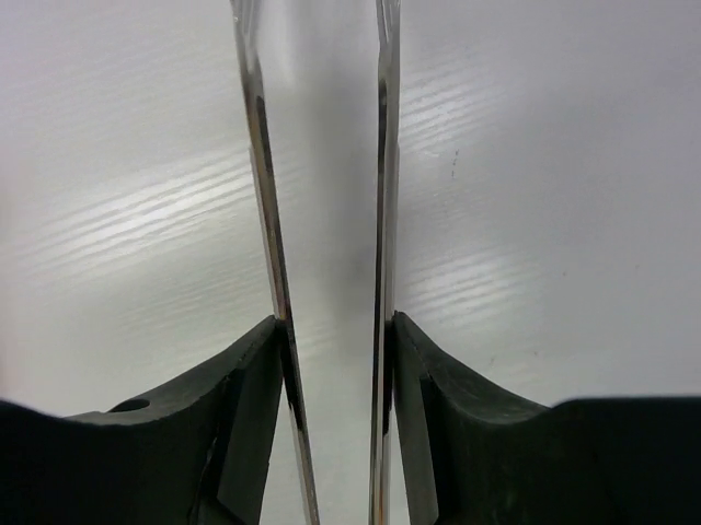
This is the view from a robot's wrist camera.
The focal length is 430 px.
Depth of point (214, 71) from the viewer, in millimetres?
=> 165 mm
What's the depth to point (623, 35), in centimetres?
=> 16.1 cm
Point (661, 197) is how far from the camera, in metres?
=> 0.177 m
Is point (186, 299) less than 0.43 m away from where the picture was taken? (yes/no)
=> Yes
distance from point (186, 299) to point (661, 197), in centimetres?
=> 20.6 cm
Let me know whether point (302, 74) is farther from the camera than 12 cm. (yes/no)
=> Yes
